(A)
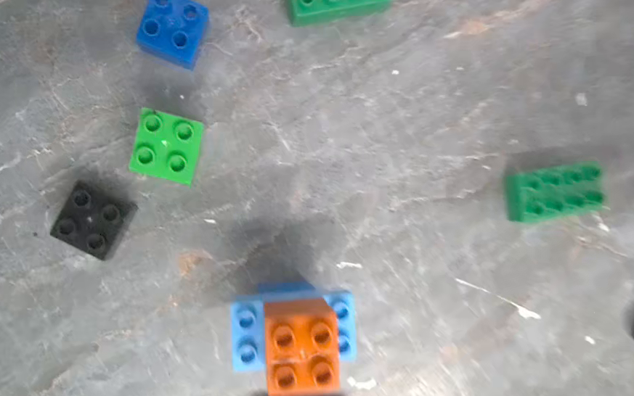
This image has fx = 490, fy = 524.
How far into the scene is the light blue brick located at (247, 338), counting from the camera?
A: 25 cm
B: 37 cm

A: 25 cm

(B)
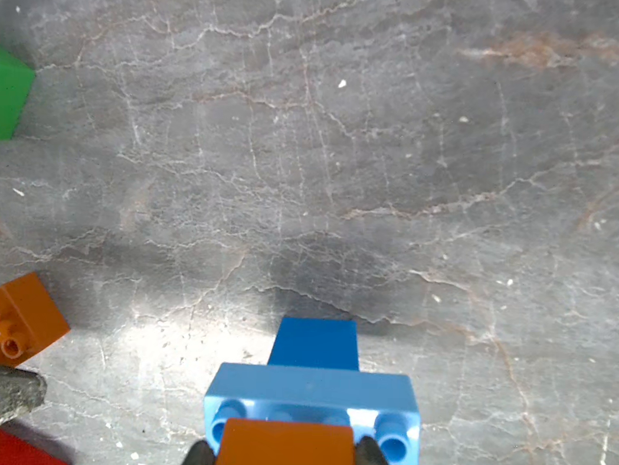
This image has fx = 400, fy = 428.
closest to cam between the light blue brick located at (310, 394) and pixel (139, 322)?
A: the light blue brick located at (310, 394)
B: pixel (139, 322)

A: the light blue brick located at (310, 394)

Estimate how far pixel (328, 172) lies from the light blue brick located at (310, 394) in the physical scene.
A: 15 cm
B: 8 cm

B: 8 cm

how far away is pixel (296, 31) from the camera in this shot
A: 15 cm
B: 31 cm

A: 15 cm

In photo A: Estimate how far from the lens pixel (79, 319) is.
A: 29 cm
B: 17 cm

A: 29 cm

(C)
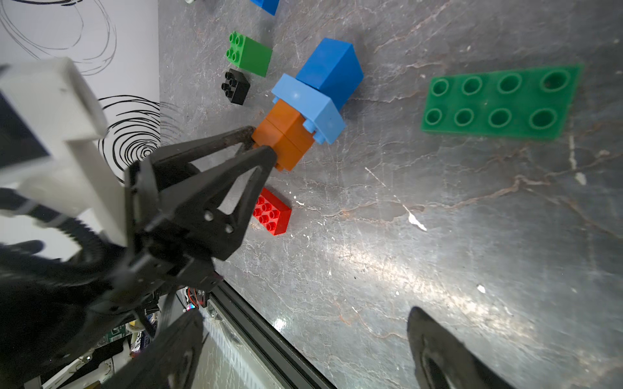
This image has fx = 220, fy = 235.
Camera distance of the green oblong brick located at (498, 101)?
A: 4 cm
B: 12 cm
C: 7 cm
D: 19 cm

B: 12 cm

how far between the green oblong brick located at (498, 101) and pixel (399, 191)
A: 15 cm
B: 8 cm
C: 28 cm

B: 8 cm

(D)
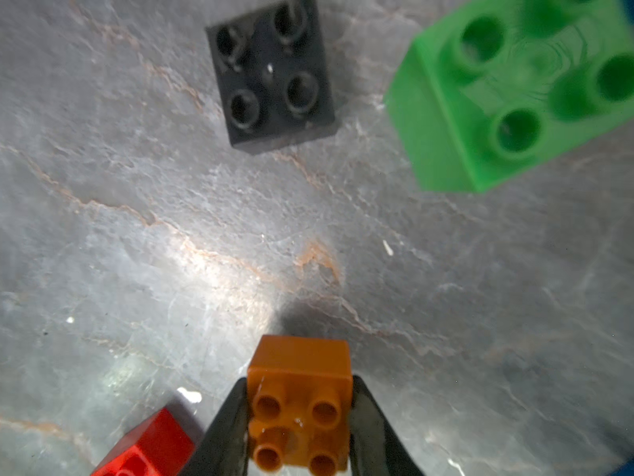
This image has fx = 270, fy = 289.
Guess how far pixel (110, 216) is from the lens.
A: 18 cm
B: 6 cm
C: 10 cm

C: 10 cm

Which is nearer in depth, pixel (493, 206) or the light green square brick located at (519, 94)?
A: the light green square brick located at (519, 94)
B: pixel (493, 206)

A: the light green square brick located at (519, 94)

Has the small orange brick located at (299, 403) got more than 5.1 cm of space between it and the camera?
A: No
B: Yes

B: Yes

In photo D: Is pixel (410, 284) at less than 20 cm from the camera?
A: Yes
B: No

A: Yes

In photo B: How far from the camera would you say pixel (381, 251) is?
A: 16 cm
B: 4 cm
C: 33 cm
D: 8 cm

A: 16 cm

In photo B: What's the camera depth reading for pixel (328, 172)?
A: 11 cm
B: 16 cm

B: 16 cm

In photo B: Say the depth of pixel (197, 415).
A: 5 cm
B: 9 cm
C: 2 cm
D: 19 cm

D: 19 cm

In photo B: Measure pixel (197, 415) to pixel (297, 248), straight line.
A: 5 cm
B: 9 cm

B: 9 cm

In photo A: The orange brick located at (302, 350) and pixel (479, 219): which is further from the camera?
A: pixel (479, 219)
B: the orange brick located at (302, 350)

A: pixel (479, 219)

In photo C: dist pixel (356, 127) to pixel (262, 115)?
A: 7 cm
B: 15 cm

B: 15 cm

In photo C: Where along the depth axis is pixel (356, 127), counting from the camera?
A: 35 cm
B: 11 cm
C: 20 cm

C: 20 cm

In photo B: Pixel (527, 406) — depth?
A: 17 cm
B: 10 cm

A: 17 cm

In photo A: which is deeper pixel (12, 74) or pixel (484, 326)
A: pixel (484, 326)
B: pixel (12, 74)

A: pixel (484, 326)

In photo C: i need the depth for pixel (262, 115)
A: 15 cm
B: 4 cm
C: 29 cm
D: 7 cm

C: 29 cm

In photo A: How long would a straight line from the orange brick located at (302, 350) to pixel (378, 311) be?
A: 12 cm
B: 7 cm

A: 12 cm

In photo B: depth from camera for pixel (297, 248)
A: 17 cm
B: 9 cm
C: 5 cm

A: 17 cm

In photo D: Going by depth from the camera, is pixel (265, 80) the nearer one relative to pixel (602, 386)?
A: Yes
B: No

A: Yes

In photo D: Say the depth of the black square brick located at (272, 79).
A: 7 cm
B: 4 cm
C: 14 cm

A: 7 cm

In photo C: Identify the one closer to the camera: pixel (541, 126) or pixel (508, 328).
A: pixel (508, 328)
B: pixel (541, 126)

B: pixel (541, 126)

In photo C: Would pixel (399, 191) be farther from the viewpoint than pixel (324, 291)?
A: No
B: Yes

A: No

